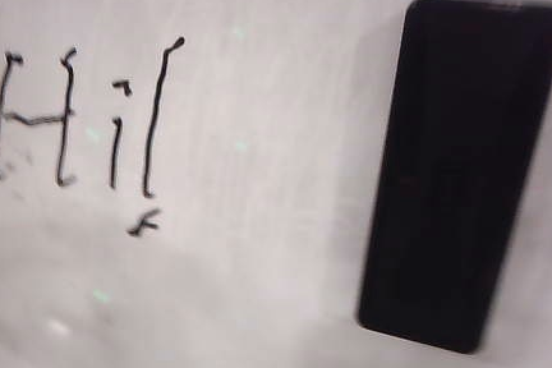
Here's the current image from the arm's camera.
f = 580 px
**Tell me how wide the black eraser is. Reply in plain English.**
Maybe 0.051 metres.

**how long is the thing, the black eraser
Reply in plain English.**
I'd guess 0.125 metres.

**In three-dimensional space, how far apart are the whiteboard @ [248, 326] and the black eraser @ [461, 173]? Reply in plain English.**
approx 0.129 metres

